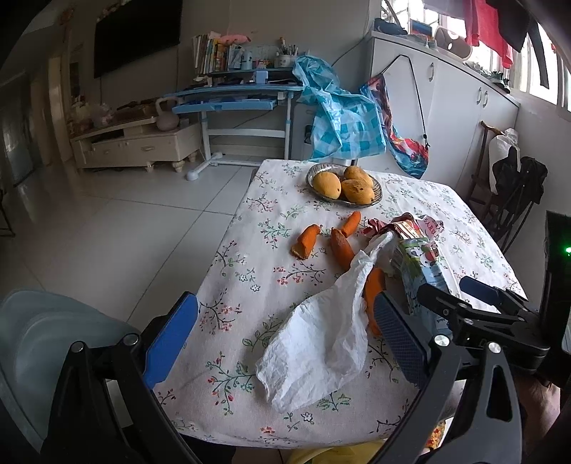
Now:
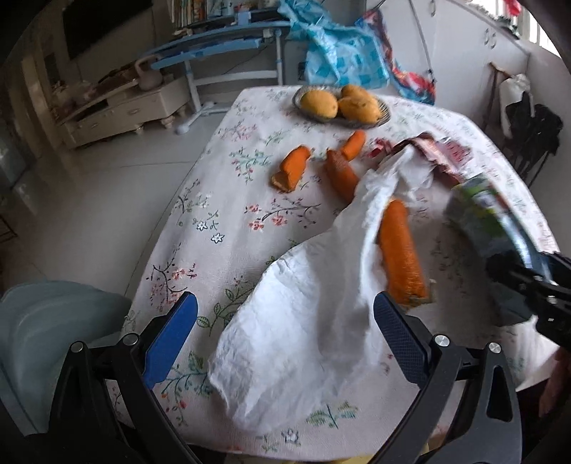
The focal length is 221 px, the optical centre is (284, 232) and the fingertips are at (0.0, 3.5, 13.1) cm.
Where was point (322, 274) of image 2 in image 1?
[327, 315]
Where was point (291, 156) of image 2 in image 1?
[306, 233]
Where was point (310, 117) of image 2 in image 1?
[319, 197]
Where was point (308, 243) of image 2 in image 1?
[318, 295]
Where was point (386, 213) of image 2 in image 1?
[370, 278]
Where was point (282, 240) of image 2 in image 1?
[300, 292]
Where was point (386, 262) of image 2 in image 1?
[368, 309]
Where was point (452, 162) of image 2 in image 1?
[426, 235]
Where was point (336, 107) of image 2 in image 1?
[340, 189]
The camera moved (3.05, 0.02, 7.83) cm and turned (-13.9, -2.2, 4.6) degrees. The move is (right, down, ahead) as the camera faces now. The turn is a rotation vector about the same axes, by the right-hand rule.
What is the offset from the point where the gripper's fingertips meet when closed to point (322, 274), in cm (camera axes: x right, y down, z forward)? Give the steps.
Same point in image 1: (327, 315)
Lens distortion: too large to triangulate
Depth ≈ 12.8 cm
Right of the camera = (x − centre x) × depth ÷ focal length = (322 − 284) × 12.8 ÷ 221 = 2.2 cm
Down from the camera = (y − centre y) × depth ÷ focal length = (274 − 232) × 12.8 ÷ 221 = 2.4 cm
From the fingertips = (right, down, depth) − fingertips = (2.2, 2.4, 12.8) − (0.0, 3.5, 13.1) = (2.2, -1.1, -0.3) cm
Between the fingers? maybe
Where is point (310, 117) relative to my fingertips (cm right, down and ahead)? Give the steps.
Same point in image 1: (319, 197)
Lens distortion: too large to triangulate
Depth ≈ 27.4 cm
Right of the camera ≈ 3.6 cm
Down from the camera ≈ -15.8 cm
From the fingertips = (right, down, depth) − fingertips = (3.6, -15.8, 27.4) − (0.0, 3.5, 13.1) = (3.6, -19.3, 14.3) cm
Between the fingers? no
